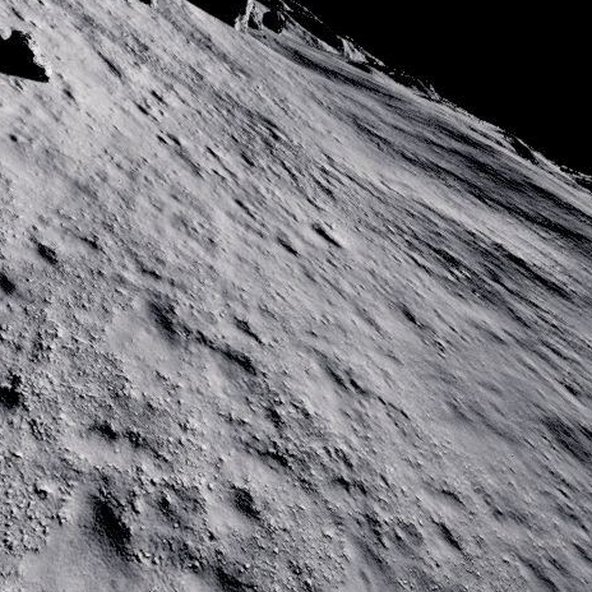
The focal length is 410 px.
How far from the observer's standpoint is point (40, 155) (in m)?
10.2

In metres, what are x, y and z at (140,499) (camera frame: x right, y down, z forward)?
(-2.09, 2.75, 5.26)

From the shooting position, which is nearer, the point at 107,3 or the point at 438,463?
the point at 438,463

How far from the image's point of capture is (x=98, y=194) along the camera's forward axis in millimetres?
10272

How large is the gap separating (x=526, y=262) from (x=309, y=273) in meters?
23.1

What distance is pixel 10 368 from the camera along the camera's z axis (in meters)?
5.72

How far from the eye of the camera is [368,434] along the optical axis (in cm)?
855

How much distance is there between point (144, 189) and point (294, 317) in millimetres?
5581

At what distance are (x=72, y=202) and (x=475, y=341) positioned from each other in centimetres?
1387

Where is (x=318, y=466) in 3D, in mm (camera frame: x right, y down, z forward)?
(409, 3124, 7211)

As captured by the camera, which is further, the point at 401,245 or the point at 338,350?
the point at 401,245

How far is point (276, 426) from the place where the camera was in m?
7.46

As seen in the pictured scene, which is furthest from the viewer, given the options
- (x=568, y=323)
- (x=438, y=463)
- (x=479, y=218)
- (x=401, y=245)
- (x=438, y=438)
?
(x=479, y=218)

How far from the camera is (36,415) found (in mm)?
5396

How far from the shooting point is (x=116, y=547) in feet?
15.4

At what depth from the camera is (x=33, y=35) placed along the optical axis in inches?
620

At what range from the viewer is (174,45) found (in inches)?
1148

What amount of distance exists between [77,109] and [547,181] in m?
75.7

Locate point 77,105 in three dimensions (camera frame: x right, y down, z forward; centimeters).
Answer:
(-692, -597, 1342)

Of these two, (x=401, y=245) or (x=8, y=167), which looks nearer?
(x=8, y=167)

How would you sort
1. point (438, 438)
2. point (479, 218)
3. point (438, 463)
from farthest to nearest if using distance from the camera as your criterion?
point (479, 218)
point (438, 438)
point (438, 463)

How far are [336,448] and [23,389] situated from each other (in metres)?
5.36

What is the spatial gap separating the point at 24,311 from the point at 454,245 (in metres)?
23.6
